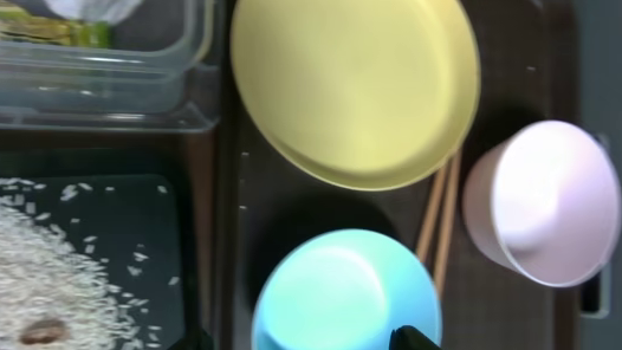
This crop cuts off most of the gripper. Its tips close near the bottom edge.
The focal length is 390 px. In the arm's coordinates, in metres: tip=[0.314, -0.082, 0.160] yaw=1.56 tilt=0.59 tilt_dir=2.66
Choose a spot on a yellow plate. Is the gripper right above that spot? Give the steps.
Yellow plate: pixel (358, 75)
Spot straight below the gripper: (224, 277)
Gap right in the image ≈ 0.094 m
Gap up in the image ≈ 0.147 m
Image right, in the arm's axes = (cos(yaw), sin(yaw)) = (cos(1.56), sin(1.56)) = (0.011, 1.000)
Image up, in the arm's axes = (-sin(yaw), cos(yaw)) = (-1.000, 0.011)
Move = gap right × image right + gap up × image up = 0.094 × (0.011, 1.000) + 0.147 × (-1.000, 0.011) = (-0.146, 0.096) m
Target = tip + move = (0.314, -0.082) + (-0.146, 0.096) = (0.168, 0.014) m
Length of the move = √((-0.146)² + 0.096²) = 0.175 m
Lined up (within 0.02 m)? 0.175 ≥ 0.02, so no
